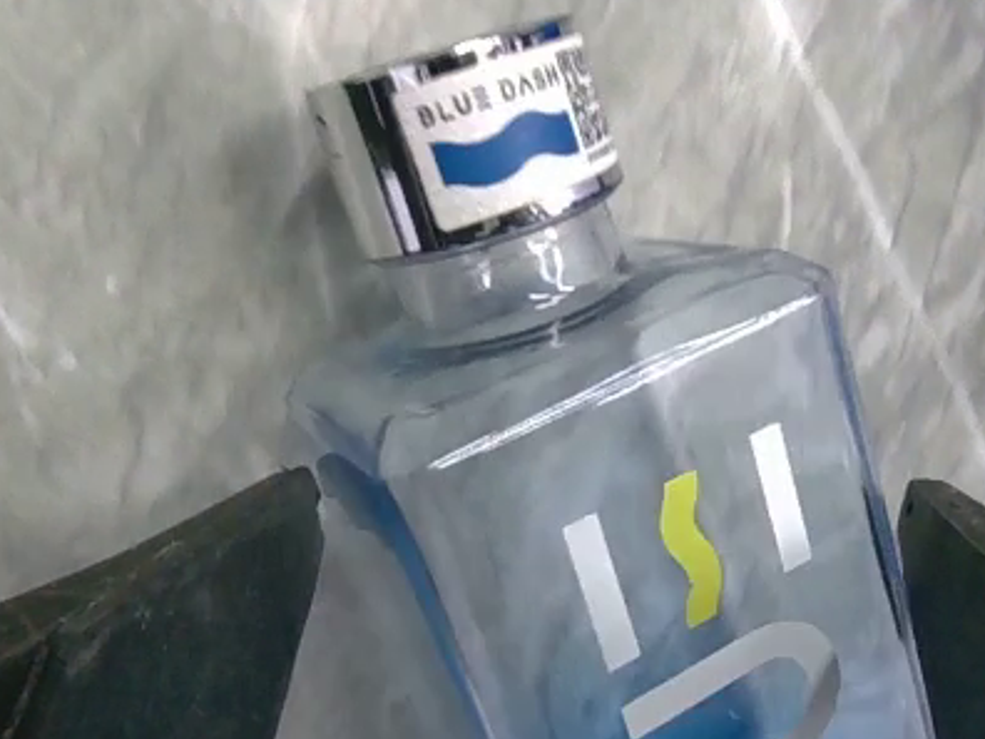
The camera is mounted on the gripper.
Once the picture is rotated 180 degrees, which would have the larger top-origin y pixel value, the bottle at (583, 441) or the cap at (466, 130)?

The cap

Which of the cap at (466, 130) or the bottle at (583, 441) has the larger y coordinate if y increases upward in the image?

The cap

